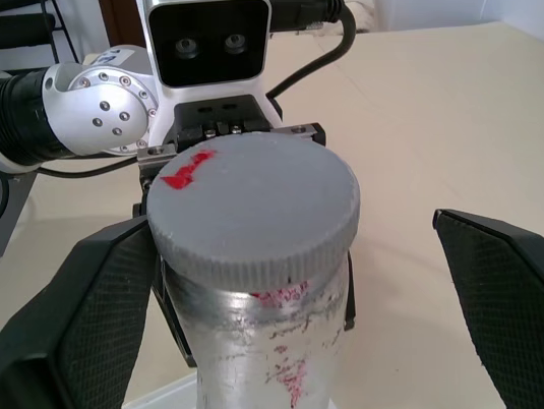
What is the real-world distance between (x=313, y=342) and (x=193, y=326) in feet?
0.094

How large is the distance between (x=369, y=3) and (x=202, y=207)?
3.641 ft

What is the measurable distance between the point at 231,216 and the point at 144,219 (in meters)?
0.021

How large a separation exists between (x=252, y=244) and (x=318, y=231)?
0.044ft

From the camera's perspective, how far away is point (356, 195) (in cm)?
8.9

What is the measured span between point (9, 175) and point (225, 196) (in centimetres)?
23.4

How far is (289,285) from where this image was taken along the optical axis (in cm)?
8.0

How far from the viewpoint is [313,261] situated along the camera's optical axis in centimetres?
7.9

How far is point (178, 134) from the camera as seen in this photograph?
154mm

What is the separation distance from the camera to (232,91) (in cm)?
16.8

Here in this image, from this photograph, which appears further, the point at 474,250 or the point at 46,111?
the point at 46,111

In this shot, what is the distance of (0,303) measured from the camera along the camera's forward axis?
0.281 m

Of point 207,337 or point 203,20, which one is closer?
point 207,337

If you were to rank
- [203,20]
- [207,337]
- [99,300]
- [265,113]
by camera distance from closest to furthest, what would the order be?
1. [99,300]
2. [207,337]
3. [203,20]
4. [265,113]

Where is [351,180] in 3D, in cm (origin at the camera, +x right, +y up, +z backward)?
(1.8, 0.6, -9.2)

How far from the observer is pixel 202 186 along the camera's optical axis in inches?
3.66

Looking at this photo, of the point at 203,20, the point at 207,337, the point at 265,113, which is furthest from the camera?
the point at 265,113

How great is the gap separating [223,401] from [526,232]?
8.4 centimetres

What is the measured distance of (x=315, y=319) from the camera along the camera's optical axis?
0.092 m

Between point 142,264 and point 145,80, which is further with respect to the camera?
point 145,80

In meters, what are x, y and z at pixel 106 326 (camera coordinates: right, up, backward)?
(-0.028, -0.021, -0.069)

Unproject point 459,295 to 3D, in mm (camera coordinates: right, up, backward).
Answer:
(44, -21, -94)

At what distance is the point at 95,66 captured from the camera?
0.222m
